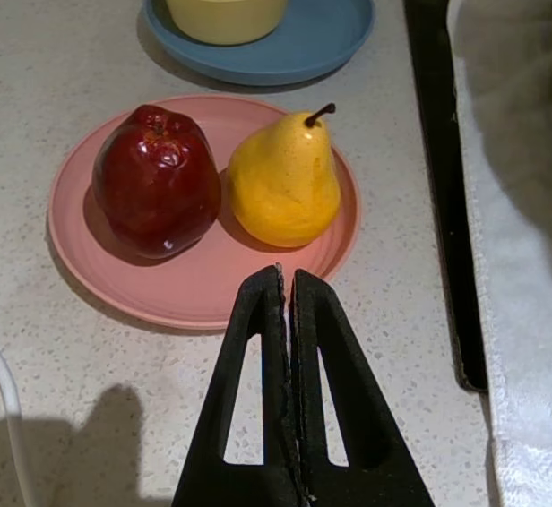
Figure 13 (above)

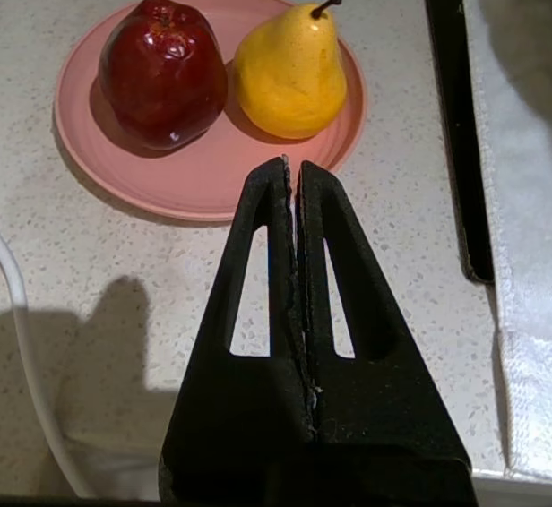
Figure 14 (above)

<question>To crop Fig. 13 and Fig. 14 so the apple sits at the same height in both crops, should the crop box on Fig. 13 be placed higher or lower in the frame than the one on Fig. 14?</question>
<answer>Lower.</answer>
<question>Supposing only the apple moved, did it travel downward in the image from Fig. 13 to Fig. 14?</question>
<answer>No.</answer>
